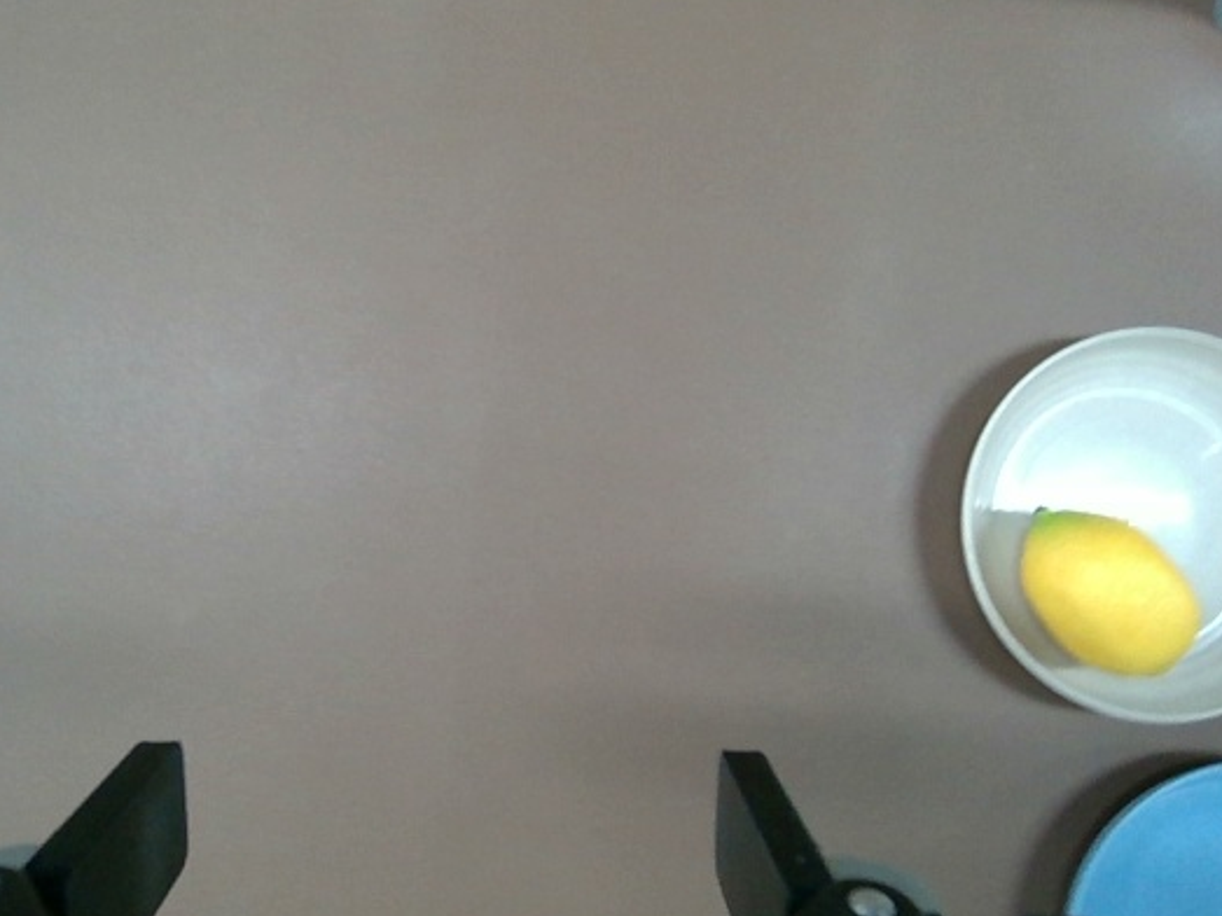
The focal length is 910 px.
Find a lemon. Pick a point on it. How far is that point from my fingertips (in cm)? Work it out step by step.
Where the fingertips would meet: pixel (452, 794), depth ≈ 16.4 cm
Lemon: pixel (1106, 592), depth ≈ 42.5 cm
Ahead = object depth - fingertip depth = 42.5 - 16.4 = 26.1 cm
Right of the fingertips ≈ 29.3 cm
Down from the fingertips ≈ 0.4 cm
Distance = √(ahead² + right² + down²) = √(26.1² + 29.3² + 0.4²) = 39.2 cm
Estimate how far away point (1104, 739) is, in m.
0.472
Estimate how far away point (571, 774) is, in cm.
46.9
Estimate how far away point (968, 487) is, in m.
0.457
